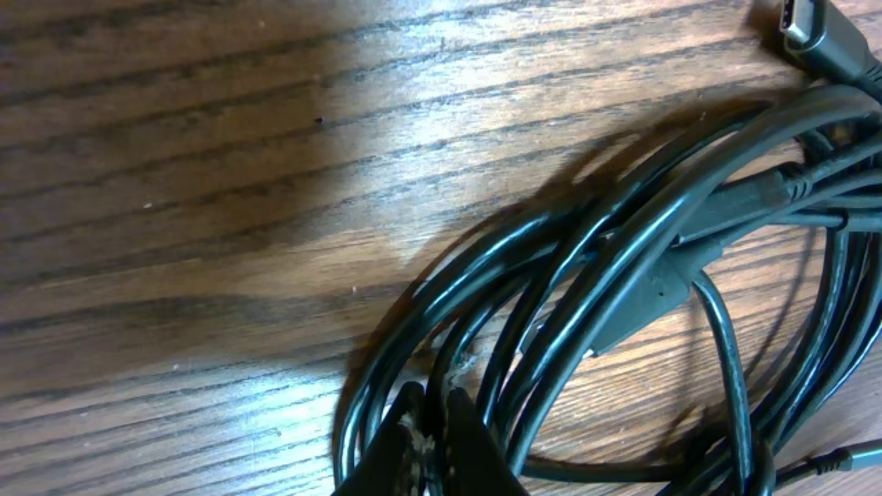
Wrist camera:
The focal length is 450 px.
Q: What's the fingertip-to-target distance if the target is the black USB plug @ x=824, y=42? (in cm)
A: 11.1
